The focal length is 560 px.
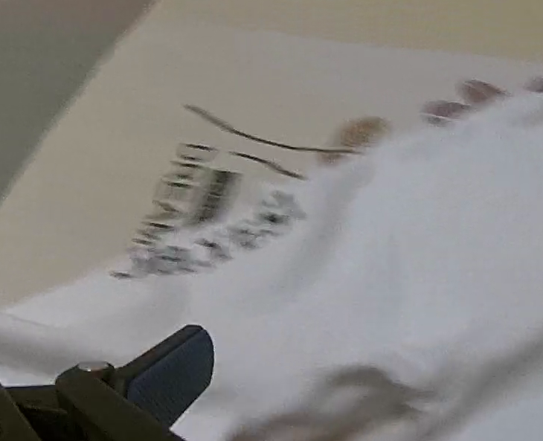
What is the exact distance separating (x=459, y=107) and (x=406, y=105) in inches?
1.11

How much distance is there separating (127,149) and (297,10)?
0.152 metres

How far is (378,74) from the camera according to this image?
0.303m

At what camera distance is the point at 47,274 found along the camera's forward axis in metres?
0.253

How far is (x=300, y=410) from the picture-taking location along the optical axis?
0.187m

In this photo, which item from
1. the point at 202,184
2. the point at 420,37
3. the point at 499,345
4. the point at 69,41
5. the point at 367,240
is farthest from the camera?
the point at 69,41

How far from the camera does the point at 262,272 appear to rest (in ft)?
0.768

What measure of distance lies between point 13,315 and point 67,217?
5.9 centimetres

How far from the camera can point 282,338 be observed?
0.699ft

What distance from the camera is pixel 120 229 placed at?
0.862 feet

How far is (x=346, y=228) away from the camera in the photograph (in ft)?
0.783

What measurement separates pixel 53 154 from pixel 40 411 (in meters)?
0.242

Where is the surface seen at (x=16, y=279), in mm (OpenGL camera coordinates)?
(-128, -29, -255)

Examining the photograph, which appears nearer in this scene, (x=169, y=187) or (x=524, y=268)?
(x=524, y=268)

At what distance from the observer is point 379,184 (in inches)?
9.85

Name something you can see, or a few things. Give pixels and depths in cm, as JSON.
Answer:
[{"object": "white shirt", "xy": [474, 234], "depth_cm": 22.2}, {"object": "striped bedsheet", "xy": [28, 56], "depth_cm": 38.6}]

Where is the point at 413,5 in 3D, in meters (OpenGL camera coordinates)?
(0.091, 0.144, -0.342)

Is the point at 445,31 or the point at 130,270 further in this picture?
the point at 445,31
